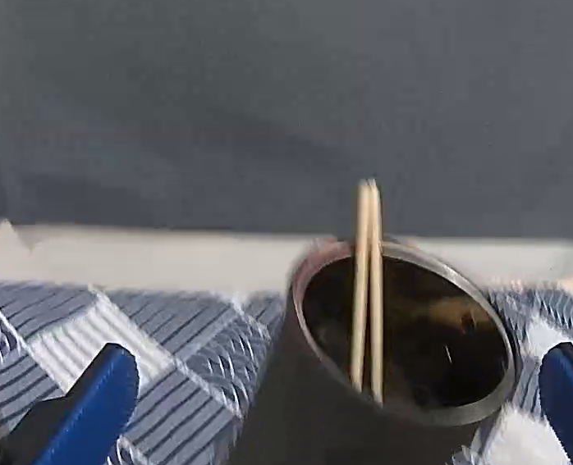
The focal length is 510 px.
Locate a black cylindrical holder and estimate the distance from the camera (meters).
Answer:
(338, 462), 0.188 meters

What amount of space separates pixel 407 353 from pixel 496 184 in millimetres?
325

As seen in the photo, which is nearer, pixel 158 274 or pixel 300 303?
pixel 300 303

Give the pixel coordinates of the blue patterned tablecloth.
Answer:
(141, 347)

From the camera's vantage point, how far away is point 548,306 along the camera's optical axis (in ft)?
1.688

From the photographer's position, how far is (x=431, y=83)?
409 mm

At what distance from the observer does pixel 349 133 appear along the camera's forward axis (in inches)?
16.71

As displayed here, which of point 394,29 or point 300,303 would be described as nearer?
point 300,303

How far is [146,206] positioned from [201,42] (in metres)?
0.151

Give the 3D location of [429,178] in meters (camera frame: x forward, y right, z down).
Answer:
(0.482, 0.141, -0.053)

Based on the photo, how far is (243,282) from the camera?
1.641ft

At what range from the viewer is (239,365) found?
364 mm

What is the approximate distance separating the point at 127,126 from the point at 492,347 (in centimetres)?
29.7

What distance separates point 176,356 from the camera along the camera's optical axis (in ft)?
1.160

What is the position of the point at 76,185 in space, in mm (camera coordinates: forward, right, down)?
(391, -174, -37)

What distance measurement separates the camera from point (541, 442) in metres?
0.363

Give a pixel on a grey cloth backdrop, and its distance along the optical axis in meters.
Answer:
(256, 2), 0.330 meters

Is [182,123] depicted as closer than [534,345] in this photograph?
Yes

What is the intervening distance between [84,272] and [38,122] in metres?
0.153

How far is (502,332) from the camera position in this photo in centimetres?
21.4
